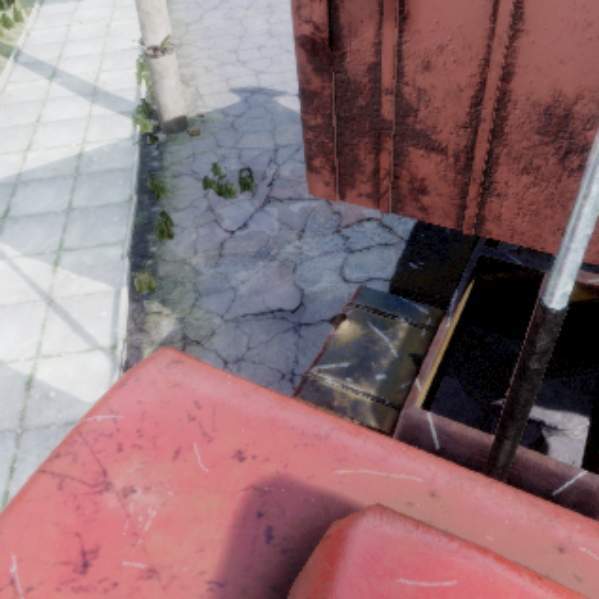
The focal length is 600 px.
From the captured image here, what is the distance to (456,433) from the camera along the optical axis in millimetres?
4346

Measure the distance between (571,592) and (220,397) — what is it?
119 centimetres

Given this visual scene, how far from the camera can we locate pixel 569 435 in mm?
6223

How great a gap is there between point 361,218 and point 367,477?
6.97 m

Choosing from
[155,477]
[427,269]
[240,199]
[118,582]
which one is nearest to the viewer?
[118,582]

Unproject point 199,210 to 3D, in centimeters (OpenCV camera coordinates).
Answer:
(-155, -137, 909)

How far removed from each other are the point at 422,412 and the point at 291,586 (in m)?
3.07

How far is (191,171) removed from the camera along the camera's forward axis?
32.0 feet

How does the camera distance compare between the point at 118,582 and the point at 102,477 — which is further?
the point at 102,477

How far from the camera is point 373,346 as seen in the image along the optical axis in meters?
5.16

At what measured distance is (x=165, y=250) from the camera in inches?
334

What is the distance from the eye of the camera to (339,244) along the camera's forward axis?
331 inches

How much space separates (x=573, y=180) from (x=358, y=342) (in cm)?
255

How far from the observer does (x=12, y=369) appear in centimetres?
708

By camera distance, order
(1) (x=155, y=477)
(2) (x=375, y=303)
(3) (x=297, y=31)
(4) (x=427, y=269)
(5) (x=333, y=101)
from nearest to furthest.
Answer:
(1) (x=155, y=477)
(3) (x=297, y=31)
(5) (x=333, y=101)
(2) (x=375, y=303)
(4) (x=427, y=269)

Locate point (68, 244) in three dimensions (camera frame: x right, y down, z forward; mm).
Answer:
(-3391, -815, 8657)

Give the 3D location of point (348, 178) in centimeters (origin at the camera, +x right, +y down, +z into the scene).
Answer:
(29, -73, 362)

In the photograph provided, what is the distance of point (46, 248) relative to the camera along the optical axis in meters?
8.63

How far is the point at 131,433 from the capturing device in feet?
6.58

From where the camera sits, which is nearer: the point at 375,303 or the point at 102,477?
the point at 102,477

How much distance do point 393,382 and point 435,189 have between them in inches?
77.4

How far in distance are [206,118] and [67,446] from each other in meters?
9.93

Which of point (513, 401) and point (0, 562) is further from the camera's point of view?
point (513, 401)
